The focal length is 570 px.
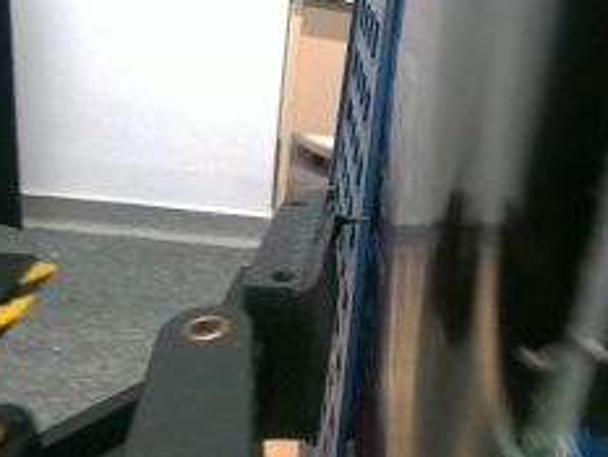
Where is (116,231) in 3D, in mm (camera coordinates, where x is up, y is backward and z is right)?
(-5, -1607, -502)

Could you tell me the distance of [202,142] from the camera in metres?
1.499

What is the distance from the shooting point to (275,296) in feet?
0.255

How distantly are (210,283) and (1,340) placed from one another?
444 millimetres

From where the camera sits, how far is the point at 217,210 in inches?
62.80

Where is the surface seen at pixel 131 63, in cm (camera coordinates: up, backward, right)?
(39.7, -140.2, -41.0)

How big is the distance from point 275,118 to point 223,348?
1.431m

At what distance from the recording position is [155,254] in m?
1.527

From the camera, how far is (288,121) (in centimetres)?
149.9

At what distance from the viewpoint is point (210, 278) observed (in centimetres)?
146.5

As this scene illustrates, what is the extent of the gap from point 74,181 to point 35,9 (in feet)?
1.416

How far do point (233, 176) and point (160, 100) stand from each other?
10.42 inches

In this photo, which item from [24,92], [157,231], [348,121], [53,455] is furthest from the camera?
[157,231]

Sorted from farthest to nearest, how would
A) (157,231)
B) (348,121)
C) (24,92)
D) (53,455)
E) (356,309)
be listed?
(157,231) → (24,92) → (348,121) → (356,309) → (53,455)

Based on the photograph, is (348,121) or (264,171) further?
(264,171)

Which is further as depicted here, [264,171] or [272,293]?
[264,171]

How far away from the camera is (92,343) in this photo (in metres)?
1.221

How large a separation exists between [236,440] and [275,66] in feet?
4.637

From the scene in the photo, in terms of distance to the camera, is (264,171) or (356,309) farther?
(264,171)

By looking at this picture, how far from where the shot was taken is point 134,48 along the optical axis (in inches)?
54.50

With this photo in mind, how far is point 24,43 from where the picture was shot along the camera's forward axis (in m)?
1.384

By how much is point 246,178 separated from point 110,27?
0.486 metres

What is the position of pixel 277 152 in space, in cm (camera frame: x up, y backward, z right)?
(20.3, -152.4, -6.6)
